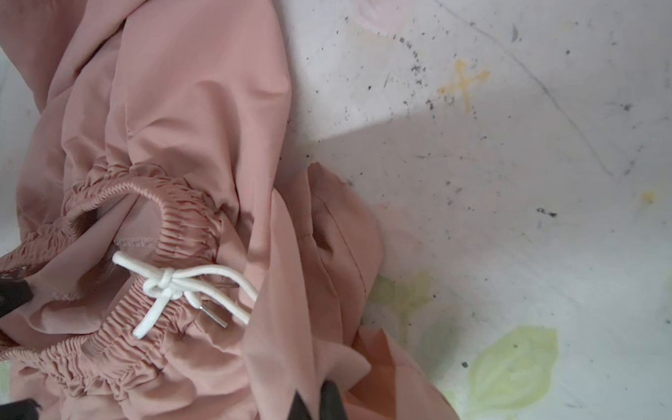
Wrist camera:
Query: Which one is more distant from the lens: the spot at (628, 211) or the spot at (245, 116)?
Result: the spot at (245, 116)
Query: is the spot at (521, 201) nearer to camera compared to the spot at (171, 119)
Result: yes
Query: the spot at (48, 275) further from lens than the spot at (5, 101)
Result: no
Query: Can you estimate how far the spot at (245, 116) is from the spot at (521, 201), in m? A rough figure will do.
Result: 0.16m
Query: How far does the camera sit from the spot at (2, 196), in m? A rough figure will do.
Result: 0.35m
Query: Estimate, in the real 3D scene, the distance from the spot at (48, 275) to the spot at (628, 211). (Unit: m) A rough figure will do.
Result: 0.34m
